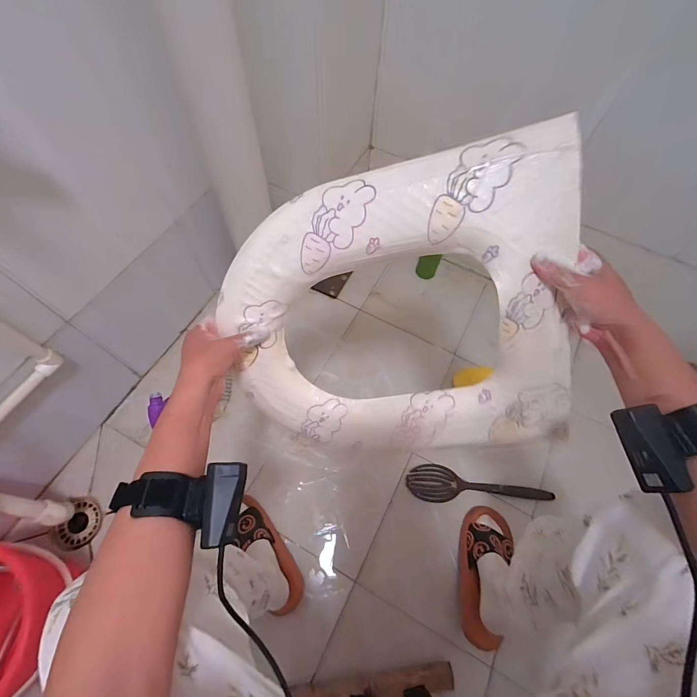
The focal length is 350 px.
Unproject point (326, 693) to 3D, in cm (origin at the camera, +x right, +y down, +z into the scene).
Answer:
(-4.0, 63.0, 63.0)

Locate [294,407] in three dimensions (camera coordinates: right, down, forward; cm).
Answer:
(-7.4, 8.1, 47.5)

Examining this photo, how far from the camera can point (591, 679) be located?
0.33 meters

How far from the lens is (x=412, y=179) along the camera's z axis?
0.34 m

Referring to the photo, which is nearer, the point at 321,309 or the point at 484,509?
the point at 484,509

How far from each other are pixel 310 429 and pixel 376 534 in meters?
0.44

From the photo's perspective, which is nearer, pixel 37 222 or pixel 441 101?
pixel 37 222

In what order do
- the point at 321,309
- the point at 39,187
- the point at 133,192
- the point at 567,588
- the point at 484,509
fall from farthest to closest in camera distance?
1. the point at 321,309
2. the point at 484,509
3. the point at 133,192
4. the point at 39,187
5. the point at 567,588

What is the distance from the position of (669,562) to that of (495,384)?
21.3cm

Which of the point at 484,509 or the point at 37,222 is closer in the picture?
the point at 37,222

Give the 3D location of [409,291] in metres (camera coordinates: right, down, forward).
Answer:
(0.185, -0.174, 1.052)

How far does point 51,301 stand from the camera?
622 mm

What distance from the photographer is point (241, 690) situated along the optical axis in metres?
0.31

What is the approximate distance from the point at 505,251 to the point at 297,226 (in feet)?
0.71

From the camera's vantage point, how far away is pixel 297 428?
0.49 meters

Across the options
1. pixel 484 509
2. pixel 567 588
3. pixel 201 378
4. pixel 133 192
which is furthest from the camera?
pixel 484 509

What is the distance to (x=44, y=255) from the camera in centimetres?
58.9

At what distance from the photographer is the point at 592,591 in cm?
37.0

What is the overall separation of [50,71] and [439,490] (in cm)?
100.8

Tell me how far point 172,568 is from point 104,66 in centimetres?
73.1

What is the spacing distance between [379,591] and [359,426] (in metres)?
0.47

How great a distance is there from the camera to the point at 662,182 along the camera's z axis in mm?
871

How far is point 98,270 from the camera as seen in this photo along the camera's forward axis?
0.69 m
